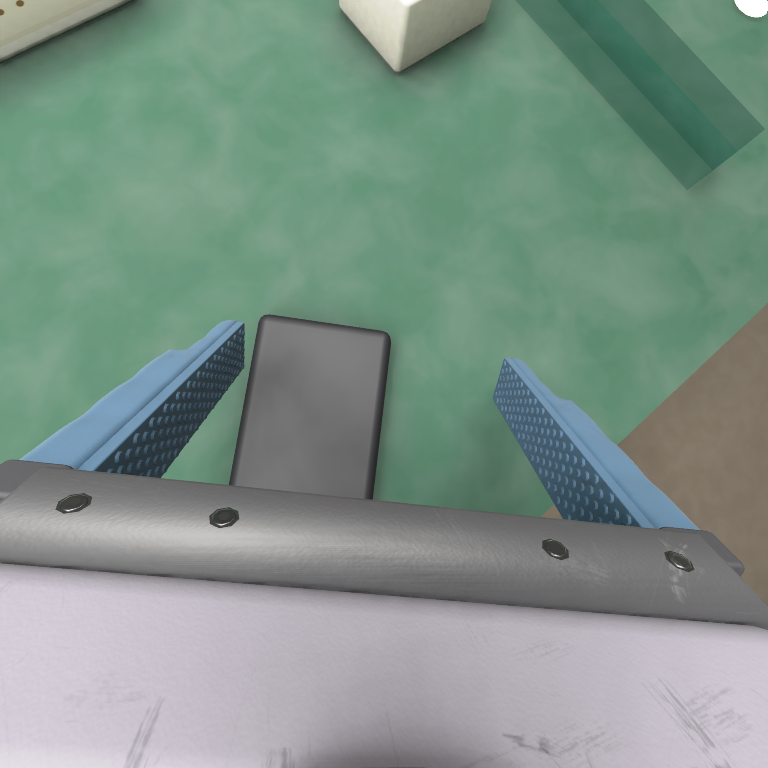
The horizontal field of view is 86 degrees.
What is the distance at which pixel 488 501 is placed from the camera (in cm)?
25.1

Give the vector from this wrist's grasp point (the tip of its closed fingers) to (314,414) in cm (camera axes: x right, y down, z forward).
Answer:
(-3.5, 2.8, 2.7)

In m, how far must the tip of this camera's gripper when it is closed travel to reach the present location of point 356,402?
0.040

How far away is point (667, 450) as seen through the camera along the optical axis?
106.2cm

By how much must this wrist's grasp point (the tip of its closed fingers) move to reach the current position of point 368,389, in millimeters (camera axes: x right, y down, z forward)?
(-4, 14, 33)

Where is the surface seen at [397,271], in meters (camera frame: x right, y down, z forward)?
(0.009, -0.074, 0.271)

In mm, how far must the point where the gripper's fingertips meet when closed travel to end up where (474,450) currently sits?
94

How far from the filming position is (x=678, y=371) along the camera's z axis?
0.920 ft

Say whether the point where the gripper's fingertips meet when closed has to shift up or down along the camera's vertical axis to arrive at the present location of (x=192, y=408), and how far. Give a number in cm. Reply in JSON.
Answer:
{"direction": "down", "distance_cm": 2.0}

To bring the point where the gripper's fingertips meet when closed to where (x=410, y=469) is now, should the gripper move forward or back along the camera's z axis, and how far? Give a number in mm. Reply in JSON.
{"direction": "forward", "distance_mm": 41}

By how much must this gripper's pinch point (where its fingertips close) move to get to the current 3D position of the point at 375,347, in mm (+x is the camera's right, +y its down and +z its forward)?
(0, -11, 38)

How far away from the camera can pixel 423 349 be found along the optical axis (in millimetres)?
264

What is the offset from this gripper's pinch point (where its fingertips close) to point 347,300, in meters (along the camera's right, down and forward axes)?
(-0.019, -0.043, 0.056)

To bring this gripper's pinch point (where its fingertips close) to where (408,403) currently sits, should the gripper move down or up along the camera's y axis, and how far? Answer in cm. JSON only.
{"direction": "down", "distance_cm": 2.3}

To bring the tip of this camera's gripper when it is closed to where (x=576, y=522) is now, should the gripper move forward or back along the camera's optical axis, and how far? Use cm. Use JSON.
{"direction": "back", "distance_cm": 12.6}

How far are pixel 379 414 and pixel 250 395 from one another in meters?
0.075

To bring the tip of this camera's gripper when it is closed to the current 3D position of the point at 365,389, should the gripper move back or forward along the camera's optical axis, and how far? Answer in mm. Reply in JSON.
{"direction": "forward", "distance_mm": 33}

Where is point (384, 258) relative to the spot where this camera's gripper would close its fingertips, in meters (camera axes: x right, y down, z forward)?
(0.005, -0.072, 0.064)

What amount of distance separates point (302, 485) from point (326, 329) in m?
0.091

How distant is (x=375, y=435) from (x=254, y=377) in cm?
7.7
